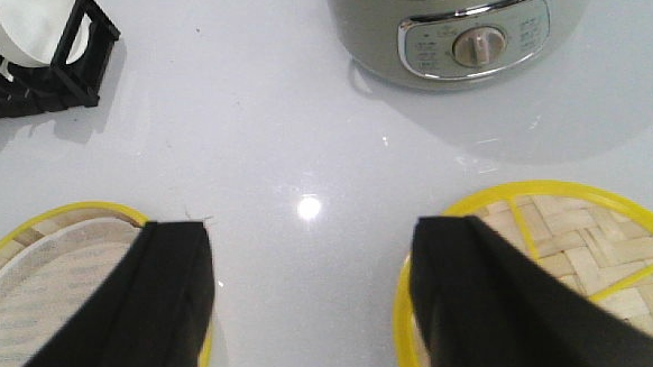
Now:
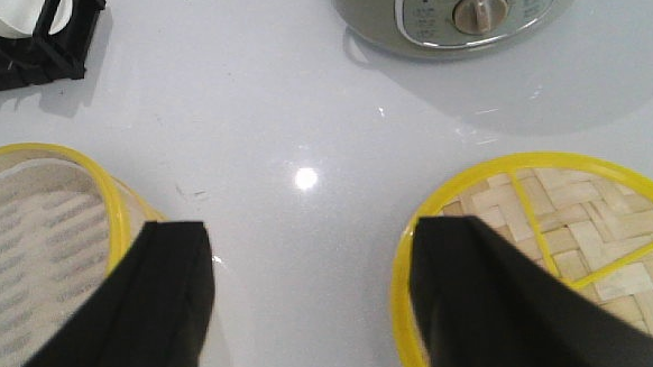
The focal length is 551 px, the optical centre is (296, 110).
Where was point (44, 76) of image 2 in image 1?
[59, 104]
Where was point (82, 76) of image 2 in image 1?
[96, 104]
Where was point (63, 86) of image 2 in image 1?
[77, 114]
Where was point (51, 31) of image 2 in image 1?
[68, 61]
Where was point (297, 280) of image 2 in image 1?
[303, 303]
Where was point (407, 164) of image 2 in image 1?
[410, 191]
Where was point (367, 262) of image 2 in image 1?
[371, 286]
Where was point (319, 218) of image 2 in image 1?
[324, 243]
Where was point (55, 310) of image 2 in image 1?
hidden
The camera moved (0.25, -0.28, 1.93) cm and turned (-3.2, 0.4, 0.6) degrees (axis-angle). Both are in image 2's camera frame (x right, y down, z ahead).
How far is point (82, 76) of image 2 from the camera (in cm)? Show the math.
In image 1: (96, 104)
Lens distortion: small
Corrected for the turn = (96, 104) rotated by (3.2, -0.4, -0.6) degrees = (91, 75)
Shift in x = 91 - 82 = 9 px, too small to triangulate
Depth by eye: about 63.3 cm
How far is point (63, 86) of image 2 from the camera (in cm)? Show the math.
In image 1: (77, 114)
Lens distortion: small
Corrected for the turn = (77, 114) rotated by (3.2, -0.4, -0.6) degrees = (72, 85)
Shift in x = 72 - 63 = 9 px, too small to triangulate
Depth by eye: about 63.9 cm
